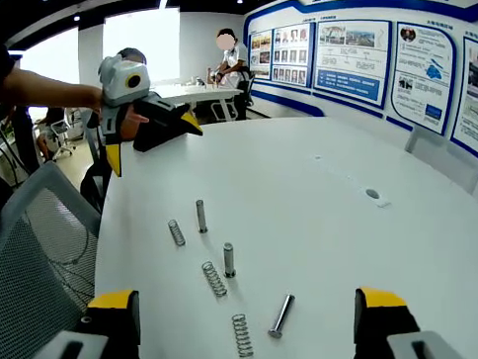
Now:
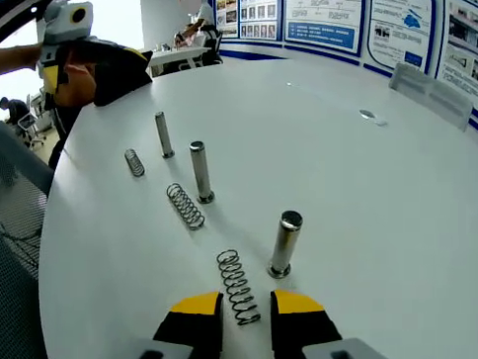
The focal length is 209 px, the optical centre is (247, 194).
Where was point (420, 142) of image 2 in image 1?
[415, 222]
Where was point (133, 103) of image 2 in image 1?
[172, 161]
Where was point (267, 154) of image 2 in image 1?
[277, 241]
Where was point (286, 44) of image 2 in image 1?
[315, 91]
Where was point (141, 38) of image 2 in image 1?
[178, 68]
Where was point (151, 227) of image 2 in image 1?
[190, 290]
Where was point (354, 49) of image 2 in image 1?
[378, 101]
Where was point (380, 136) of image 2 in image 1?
[377, 221]
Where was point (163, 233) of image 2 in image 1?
[198, 295]
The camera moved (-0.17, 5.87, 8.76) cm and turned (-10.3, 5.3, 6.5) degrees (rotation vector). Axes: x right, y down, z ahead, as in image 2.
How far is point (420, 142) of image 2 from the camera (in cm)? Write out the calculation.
In image 1: (415, 222)
Lens distortion: too large to triangulate
Depth ≈ 30.7 cm
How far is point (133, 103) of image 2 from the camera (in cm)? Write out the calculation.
In image 1: (172, 161)
Lens distortion: too large to triangulate
Depth ≈ 43.6 cm
